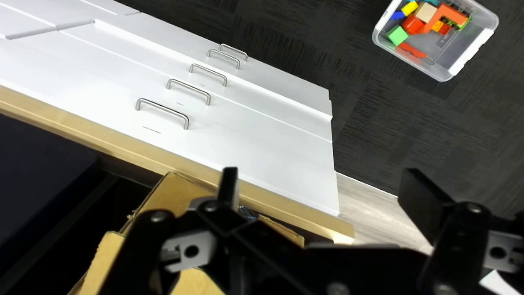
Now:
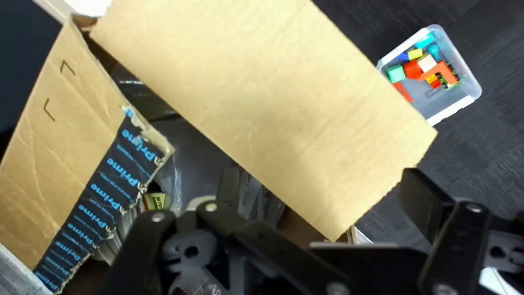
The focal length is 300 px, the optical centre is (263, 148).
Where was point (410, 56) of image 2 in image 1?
[405, 12]
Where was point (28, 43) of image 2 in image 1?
[4, 158]
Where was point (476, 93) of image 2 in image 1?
[493, 22]
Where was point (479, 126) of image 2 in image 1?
[511, 55]
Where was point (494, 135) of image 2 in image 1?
out of view
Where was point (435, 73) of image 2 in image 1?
[440, 19]
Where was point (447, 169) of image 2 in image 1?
[492, 112]
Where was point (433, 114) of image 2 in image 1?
[453, 61]
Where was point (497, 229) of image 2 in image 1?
on the gripper
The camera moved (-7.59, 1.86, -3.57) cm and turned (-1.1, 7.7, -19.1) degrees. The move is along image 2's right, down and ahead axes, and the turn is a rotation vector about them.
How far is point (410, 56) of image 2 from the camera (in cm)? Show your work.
Match in image 1: (405, 12)
Lens distortion: small
Corrected for the turn = (405, 12) rotated by (1.1, -7.7, 19.1) degrees = (395, 58)
Disparity in x = 395 - 410 = -15 px
Pixels from centre = 395 - 263 = 132 px
Depth = (focal length * move right - pixels from centre * move ahead) / disparity = (300 * (-7.59) - 132 * (-3.57)) / (-15) = (-2277 - (-471.24)) / (-15) = -1805.76 / (-15) = 120.4 cm
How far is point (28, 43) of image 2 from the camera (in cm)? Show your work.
Match in image 1: (4, 158)
Lens distortion: small
Corrected for the turn = (4, 158) rotated by (1.1, -7.7, 19.1) degrees = (-62, 49)
Disparity in x = -62 - 28 = -90 px
Pixels from centre = -62 - 263 = -325 px
Depth = (focal length * move right - pixels from centre * move ahead) / disparity = (300 * (-7.59) - (-325) * (-3.57)) / (-90) = (-2277 - 1160.25) / (-90) = -3437.25 / (-90) = 38.2 cm
